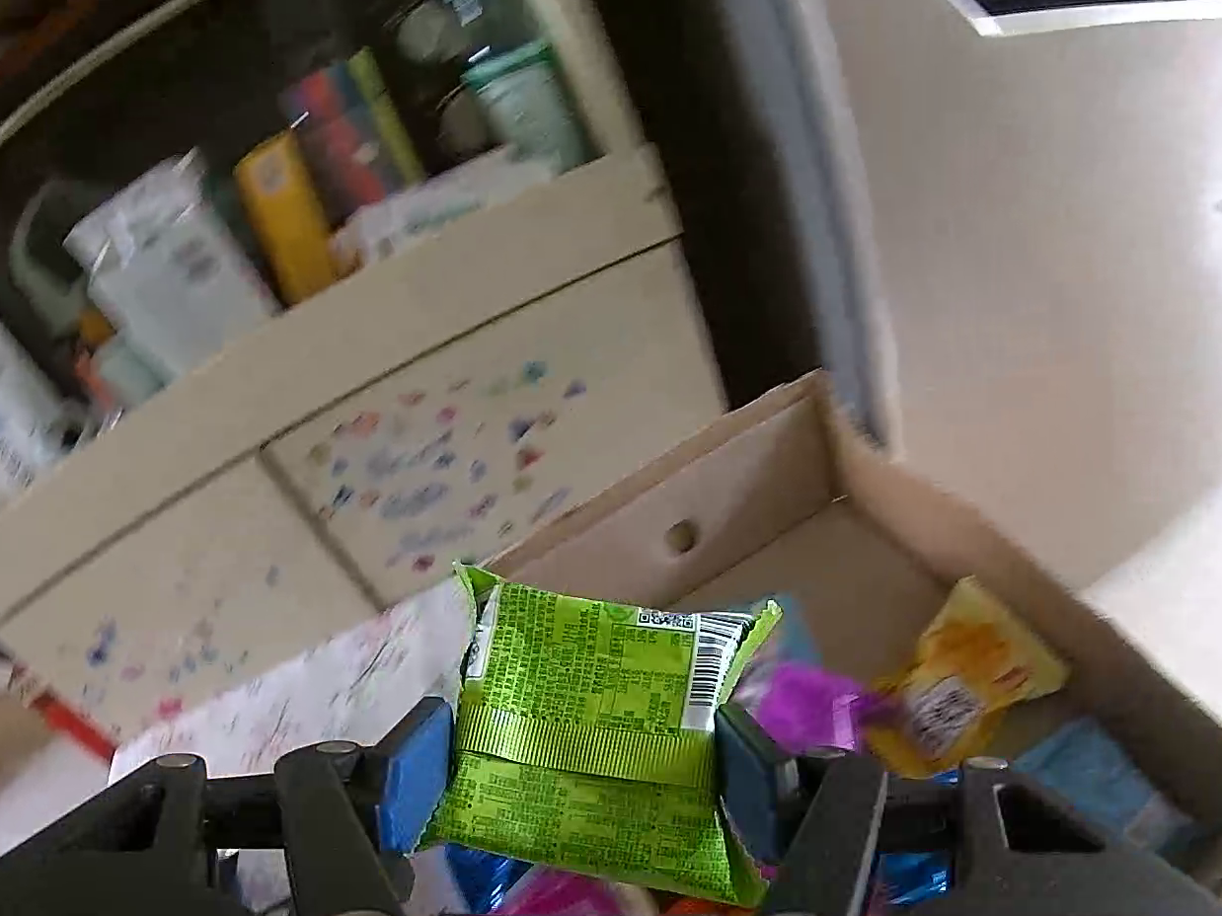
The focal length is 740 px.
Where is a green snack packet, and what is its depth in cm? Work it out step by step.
Pixel: (582, 728)
Opposite edges: (593, 875), (624, 605)
Size in the image = √((624 - 593)² + (875 - 605)²) = 272 px
Real size ≈ 5.2 cm
Depth = focal length × real size / size in the image = 740 × 5.2 / 272 = 14.1 cm
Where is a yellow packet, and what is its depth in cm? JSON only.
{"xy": [983, 662], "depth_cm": 26.5}
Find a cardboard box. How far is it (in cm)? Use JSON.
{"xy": [775, 497], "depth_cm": 36.4}
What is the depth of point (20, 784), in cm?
98.9
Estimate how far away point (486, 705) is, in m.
0.140
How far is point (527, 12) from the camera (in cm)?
32.9
